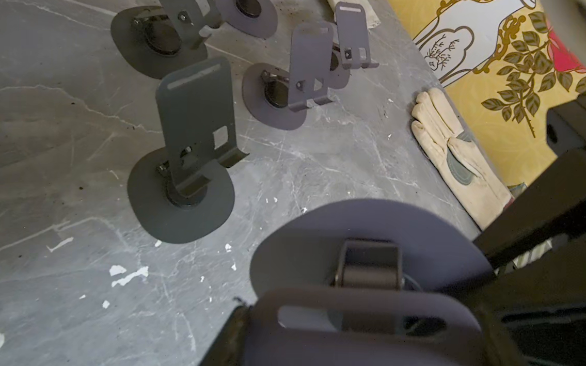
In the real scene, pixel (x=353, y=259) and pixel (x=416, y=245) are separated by 2.0 cm, point to point.
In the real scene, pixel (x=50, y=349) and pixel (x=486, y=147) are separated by 72.2 cm, point to point.
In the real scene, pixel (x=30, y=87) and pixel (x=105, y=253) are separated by 13.4 cm, point to point.
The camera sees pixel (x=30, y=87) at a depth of 29.7 cm.
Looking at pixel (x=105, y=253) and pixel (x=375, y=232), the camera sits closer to pixel (x=375, y=232).
